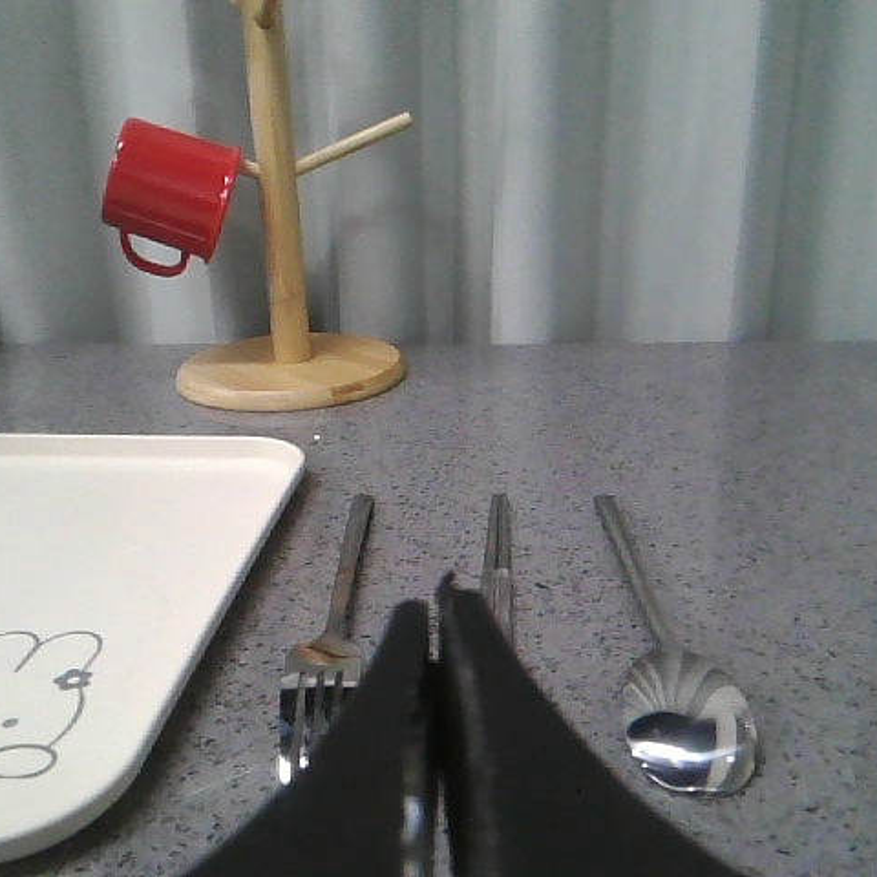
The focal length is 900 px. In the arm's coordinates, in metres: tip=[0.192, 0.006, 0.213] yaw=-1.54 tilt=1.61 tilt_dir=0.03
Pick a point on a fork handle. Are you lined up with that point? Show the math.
Fork handle: pixel (362, 503)
Where the gripper would land if lowered vertically: below the image
Error right in the image ≈ -0.038 m
Error up in the image ≈ 0.275 m
Image right, in the arm's axes = (cos(yaw), sin(yaw)) = (cos(-1.54), sin(-1.54)) = (0.031, -1.000)
Image up, in the arm's axes = (-sin(yaw), cos(yaw)) = (1.000, 0.031)
Move = error right × image right + error up × image up = -0.038 × (0.031, -1.000) + 0.275 × (1.000, 0.031) = (0.274, 0.047) m
Target = tip + move = (0.192, 0.006) + (0.274, 0.047) = (0.466, 0.053) m
Distance to move = √(0.274² + 0.047²) = 0.278 m
Lined up (within 0.02 m)? 0.278 ≥ 0.02, so no
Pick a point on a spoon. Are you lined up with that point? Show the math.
Spoon: pixel (691, 731)
Where the gripper would land if lowered vertically: below the image
Error right in the image ≈ 0.066 m
Error up in the image ≈ 0.111 m
Image right, in the arm's axes = (cos(yaw), sin(yaw)) = (cos(-1.54), sin(-1.54)) = (0.031, -1.000)
Image up, in the arm's axes = (-sin(yaw), cos(yaw)) = (1.000, 0.031)
Move = error right × image right + error up × image up = 0.066 × (0.031, -1.000) + 0.111 × (1.000, 0.031) = (0.113, -0.063) m
Target = tip + move = (0.192, 0.006) + (0.113, -0.063) = (0.305, -0.057) m
Distance to move = √(0.113² + (-0.063)²) = 0.129 m
Lined up (within 0.02 m)? 0.129 ≥ 0.02, so no
